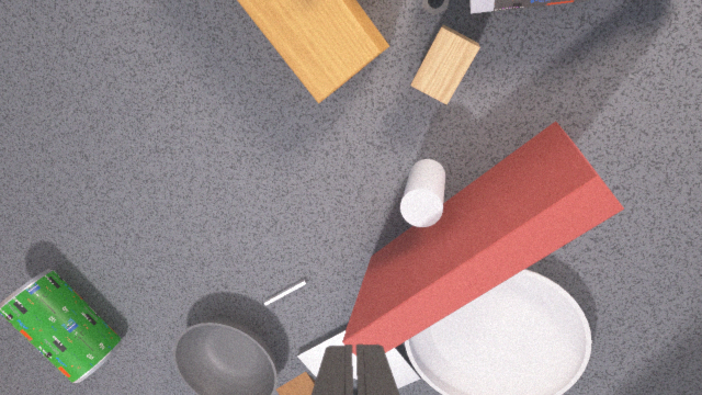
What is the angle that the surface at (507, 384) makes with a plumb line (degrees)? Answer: 65
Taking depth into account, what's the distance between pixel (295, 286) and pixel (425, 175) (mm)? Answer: 197
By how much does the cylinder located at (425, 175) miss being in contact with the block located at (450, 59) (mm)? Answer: 57
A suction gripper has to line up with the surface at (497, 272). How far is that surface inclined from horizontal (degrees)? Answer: 0
